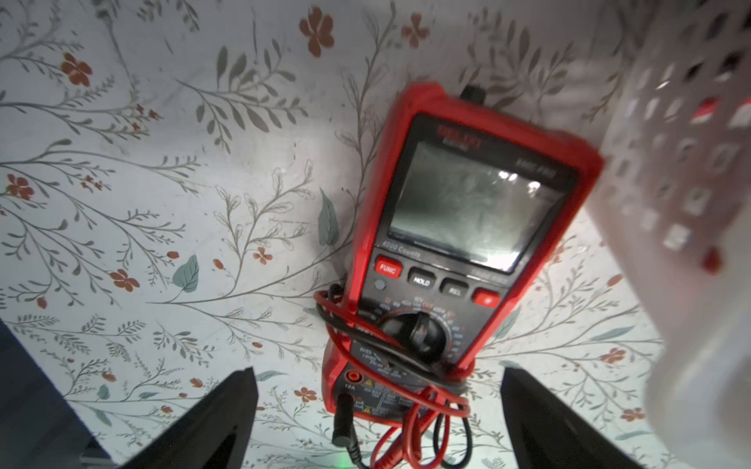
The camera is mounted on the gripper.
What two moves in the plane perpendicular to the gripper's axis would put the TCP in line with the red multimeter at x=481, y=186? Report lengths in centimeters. Go 4.1 cm to the right and 5.7 cm up.
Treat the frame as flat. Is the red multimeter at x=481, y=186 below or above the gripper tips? The red multimeter at x=481, y=186 appears above the gripper tips in the frame.
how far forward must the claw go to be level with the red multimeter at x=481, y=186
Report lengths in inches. 1.4 in along the approach axis.
